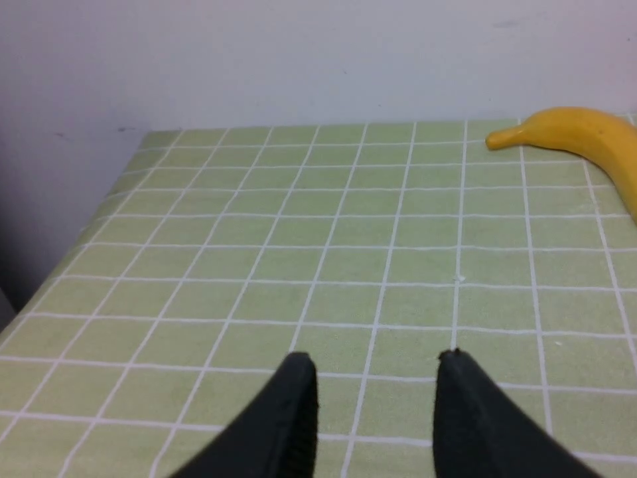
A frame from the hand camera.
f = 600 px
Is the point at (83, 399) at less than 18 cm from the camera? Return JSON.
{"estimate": false}
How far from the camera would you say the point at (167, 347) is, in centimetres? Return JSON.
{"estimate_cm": 36.2}
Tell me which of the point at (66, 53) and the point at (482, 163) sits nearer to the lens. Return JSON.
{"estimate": "point at (482, 163)"}
